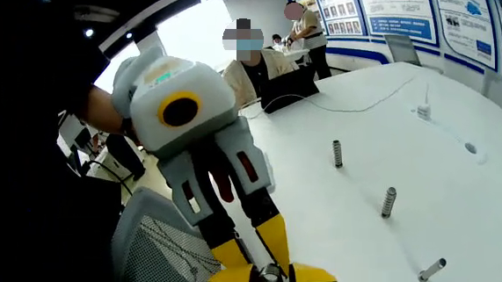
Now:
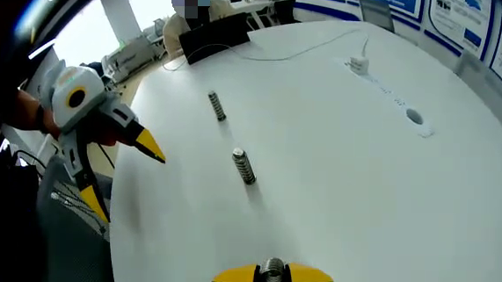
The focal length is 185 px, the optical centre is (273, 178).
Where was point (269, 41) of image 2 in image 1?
[337, 91]
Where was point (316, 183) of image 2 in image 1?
[430, 211]
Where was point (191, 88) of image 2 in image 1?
[285, 136]
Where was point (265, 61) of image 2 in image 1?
[348, 112]
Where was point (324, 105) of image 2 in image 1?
[414, 150]
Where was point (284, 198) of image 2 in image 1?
[413, 225]
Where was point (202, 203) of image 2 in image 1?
[349, 239]
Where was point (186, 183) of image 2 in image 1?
[326, 223]
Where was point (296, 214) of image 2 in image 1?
[424, 235]
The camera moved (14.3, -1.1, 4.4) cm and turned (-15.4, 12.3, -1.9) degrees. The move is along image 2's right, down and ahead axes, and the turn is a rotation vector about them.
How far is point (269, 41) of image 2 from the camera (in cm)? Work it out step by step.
Same point in image 1: (337, 91)
Lens distortion: too large to triangulate
Depth by eye: about 49.0 cm
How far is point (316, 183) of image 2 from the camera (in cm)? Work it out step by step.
Same point in image 1: (430, 211)
Lens distortion: too large to triangulate
Depth by eye: about 22.4 cm
